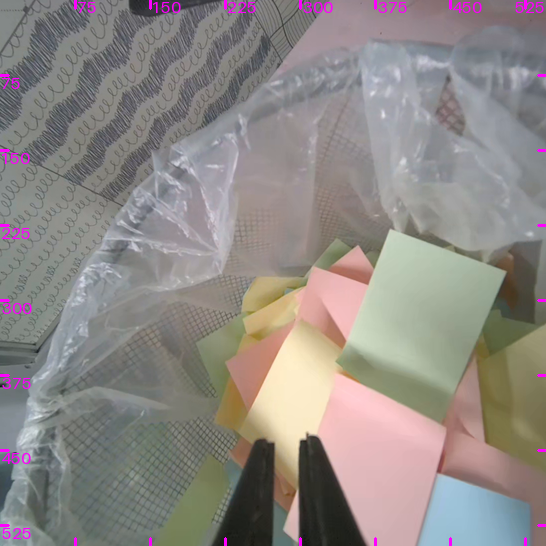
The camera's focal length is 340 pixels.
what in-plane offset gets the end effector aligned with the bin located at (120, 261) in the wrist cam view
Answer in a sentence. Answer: In its own frame, the gripper should go toward the bin located at (120, 261) by 7.3 centimeters to the left and 2.3 centimeters up.
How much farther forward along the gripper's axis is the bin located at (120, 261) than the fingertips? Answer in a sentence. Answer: The approach depth from the fingertips to the bin located at (120, 261) is about 7.0 centimeters.
